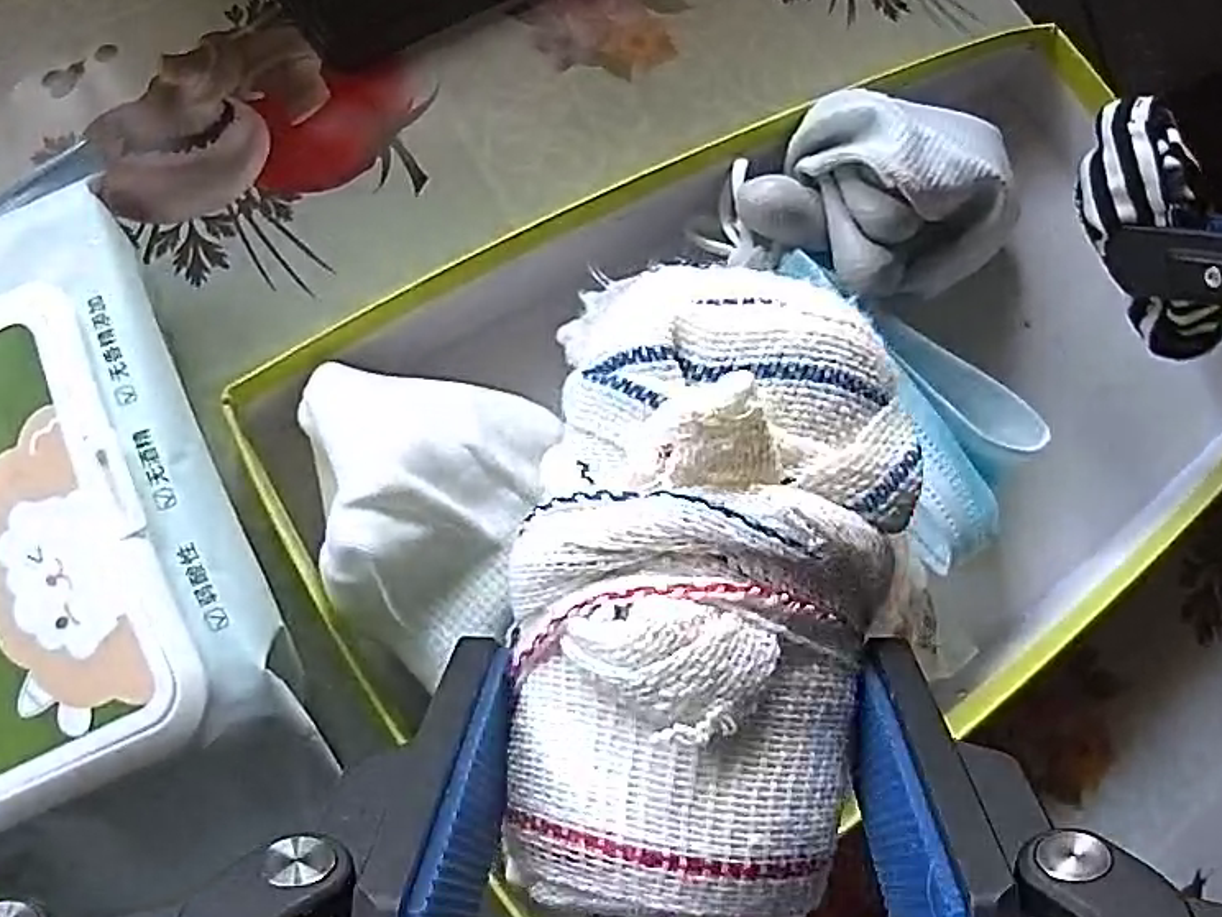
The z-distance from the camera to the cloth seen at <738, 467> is 10.9 centimeters.
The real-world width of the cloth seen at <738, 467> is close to 4.1 centimeters.
